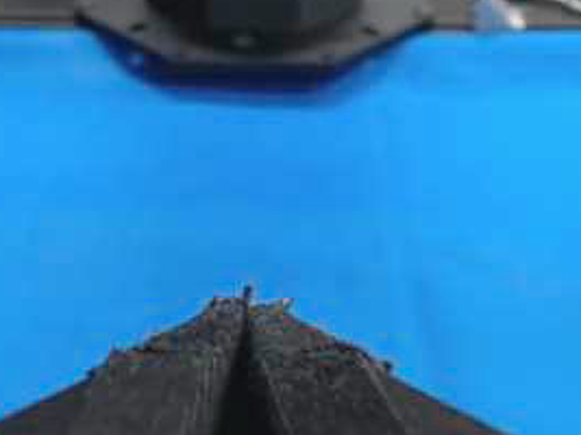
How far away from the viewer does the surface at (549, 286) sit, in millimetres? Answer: 612 millimetres from the camera.
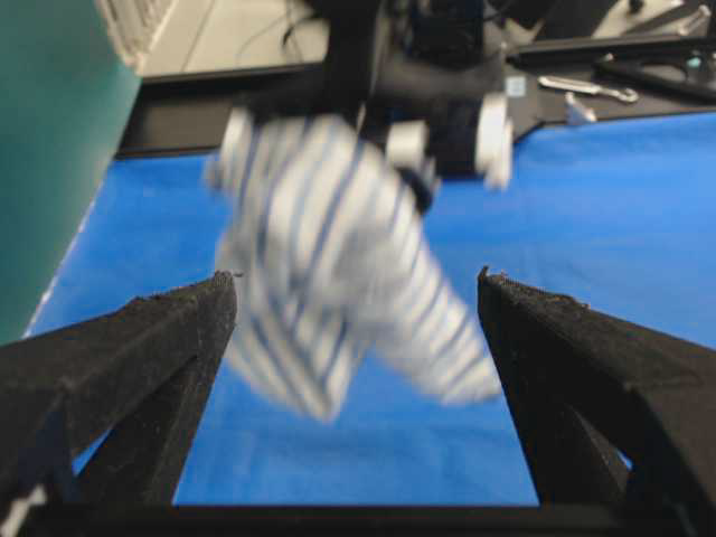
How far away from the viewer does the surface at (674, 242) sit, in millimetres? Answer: 595 millimetres from the camera.
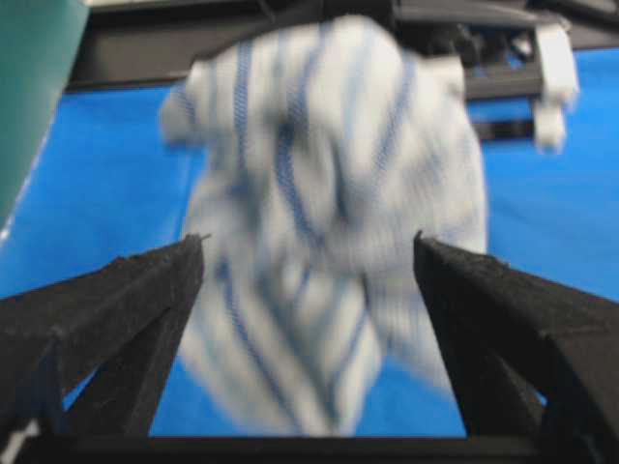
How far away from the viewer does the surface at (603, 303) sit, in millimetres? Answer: 108 millimetres from the camera.
